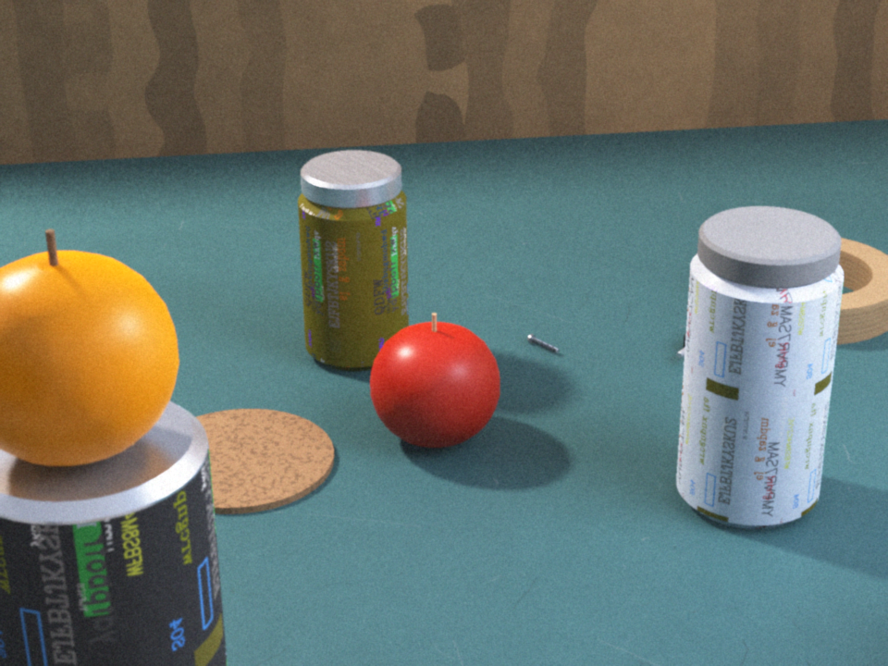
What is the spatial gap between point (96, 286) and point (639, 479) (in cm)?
47.7

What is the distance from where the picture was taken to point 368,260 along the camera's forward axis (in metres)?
0.95

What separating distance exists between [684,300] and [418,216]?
222 millimetres

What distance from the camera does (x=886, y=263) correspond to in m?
1.06

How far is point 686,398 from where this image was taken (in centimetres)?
83.0

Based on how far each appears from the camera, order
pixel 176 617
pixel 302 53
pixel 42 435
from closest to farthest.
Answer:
pixel 42 435, pixel 176 617, pixel 302 53

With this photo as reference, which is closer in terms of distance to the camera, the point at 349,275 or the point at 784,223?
the point at 784,223

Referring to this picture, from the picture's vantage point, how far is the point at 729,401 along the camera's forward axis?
31.65 inches

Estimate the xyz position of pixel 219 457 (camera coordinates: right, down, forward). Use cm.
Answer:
(-12.1, 6.7, 89.6)

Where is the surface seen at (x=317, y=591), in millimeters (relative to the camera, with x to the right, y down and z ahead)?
(-60, 123, 794)

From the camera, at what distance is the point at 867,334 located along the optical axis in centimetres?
101.8

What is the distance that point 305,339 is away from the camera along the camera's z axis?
1.00m

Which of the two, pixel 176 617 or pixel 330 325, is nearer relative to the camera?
pixel 176 617

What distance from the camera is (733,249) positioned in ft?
2.56

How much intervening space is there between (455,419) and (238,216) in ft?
1.24

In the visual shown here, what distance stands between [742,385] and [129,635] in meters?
0.40

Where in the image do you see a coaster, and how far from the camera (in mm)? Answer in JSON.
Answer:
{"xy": [264, 459], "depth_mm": 894}

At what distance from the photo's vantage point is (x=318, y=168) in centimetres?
95.5
